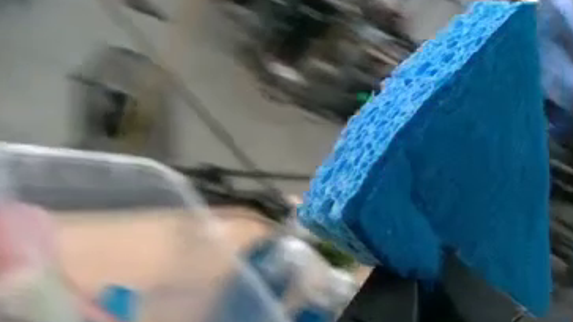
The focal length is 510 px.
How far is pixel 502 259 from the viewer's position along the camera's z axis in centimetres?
10.7

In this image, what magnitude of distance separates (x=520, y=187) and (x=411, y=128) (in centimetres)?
3.8

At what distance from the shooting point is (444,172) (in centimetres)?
9.4

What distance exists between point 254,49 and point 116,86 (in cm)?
328.9

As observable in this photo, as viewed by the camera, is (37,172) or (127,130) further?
(127,130)

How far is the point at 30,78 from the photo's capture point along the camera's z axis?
8.874 feet

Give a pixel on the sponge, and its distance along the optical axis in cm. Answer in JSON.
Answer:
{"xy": [463, 139], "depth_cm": 9.5}

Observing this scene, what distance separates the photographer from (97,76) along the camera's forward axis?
204.8 cm

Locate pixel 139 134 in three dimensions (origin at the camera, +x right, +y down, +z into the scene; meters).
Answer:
(-0.527, -0.094, 1.979)

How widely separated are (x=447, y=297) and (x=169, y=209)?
493mm

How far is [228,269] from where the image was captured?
0.495 m

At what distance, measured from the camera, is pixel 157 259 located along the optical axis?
0.562m

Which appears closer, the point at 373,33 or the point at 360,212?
the point at 360,212

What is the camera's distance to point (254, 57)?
5191 millimetres

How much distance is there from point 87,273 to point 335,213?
0.567 m

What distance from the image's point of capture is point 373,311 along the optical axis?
0.073 metres

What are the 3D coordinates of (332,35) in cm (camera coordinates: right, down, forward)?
(45.0, -119.3, 489.2)

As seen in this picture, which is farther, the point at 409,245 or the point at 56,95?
the point at 56,95
